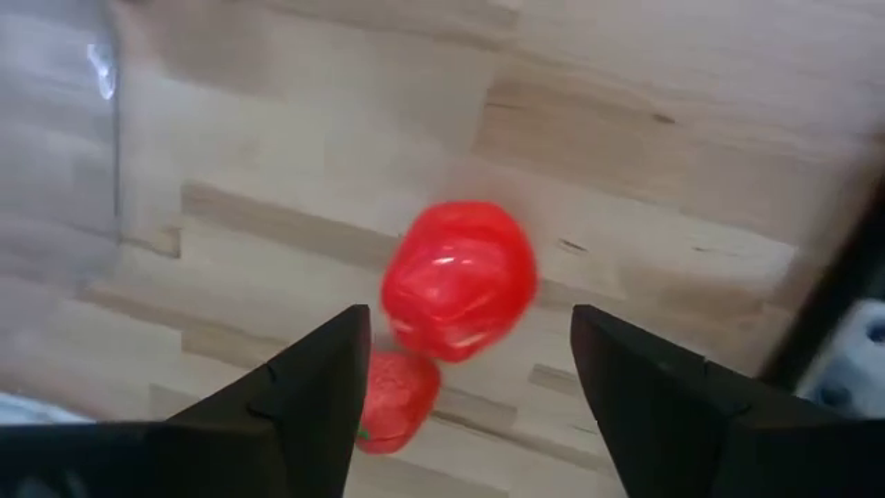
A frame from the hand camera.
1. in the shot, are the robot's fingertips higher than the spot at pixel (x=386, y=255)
No.
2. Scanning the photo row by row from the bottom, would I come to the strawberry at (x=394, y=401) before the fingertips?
Yes.
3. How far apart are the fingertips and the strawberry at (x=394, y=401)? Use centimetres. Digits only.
10.2
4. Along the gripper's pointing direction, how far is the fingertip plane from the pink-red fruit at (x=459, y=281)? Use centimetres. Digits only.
4.3
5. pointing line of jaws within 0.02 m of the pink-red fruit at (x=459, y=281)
Yes.
